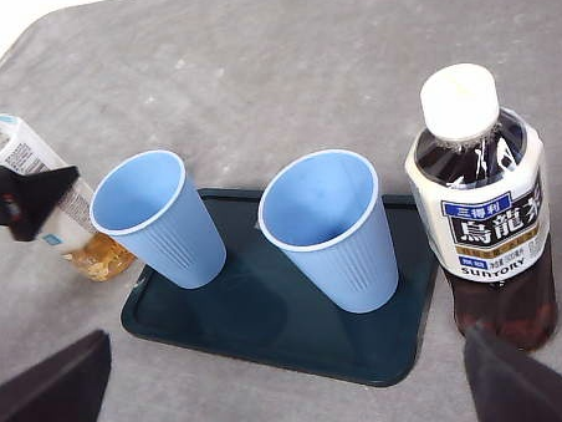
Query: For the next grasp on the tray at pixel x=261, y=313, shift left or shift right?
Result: left
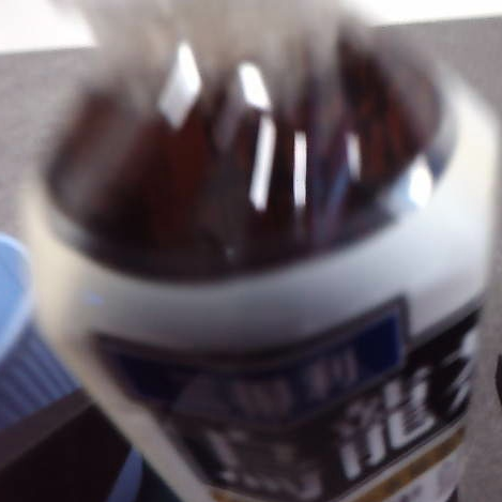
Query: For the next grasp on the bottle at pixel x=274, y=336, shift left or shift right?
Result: left
